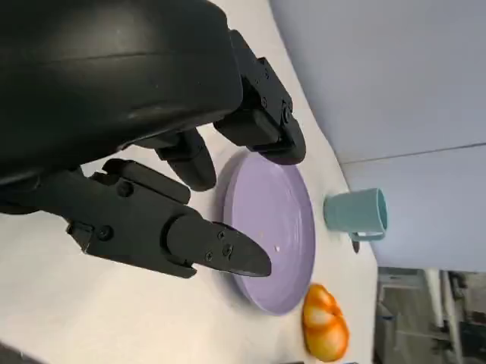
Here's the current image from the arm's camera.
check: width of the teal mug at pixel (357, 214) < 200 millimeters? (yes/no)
yes
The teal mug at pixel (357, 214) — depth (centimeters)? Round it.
Estimated at 51 centimeters.
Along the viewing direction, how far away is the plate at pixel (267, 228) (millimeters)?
It's 378 millimeters away.
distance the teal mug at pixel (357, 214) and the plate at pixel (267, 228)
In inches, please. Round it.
Around 8 inches.
